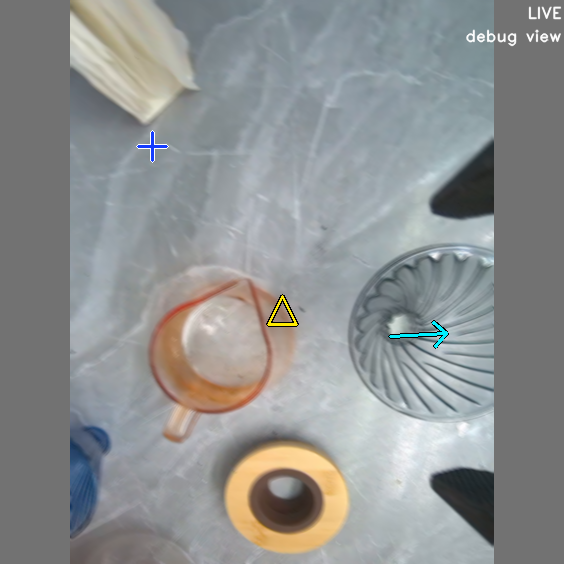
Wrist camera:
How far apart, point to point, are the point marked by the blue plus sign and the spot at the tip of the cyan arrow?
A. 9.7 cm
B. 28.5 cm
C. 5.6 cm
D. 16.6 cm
B
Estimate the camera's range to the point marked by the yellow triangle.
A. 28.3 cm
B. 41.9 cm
A
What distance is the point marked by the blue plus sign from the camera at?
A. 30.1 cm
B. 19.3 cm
A
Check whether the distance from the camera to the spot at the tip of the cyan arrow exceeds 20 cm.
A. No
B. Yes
B
